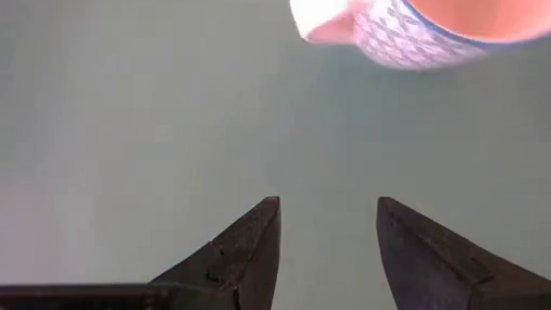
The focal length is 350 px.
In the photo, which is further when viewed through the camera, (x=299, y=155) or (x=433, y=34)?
(x=299, y=155)

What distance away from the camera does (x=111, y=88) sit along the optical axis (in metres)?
0.22

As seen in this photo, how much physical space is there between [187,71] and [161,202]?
0.275ft

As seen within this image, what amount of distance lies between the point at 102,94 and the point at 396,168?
0.19 metres

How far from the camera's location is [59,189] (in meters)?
0.23

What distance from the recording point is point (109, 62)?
0.22 metres

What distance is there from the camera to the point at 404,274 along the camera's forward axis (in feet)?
0.27

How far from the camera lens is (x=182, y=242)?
0.23 metres

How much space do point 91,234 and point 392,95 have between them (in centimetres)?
20.9

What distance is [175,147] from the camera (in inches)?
8.76

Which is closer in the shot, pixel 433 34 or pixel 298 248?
pixel 433 34

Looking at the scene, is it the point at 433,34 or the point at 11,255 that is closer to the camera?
the point at 433,34

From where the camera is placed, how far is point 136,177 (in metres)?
0.23

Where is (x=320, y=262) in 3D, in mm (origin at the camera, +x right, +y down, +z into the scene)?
(29, 69, 227)

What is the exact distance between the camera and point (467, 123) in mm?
211

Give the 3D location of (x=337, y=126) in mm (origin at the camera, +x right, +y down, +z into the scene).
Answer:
(39, -18, 216)

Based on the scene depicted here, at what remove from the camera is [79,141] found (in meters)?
0.23

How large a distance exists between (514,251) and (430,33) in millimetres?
181

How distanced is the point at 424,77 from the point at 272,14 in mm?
100

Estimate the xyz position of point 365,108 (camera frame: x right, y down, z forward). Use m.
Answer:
(0.056, -0.029, 0.214)

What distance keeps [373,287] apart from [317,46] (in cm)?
15.8
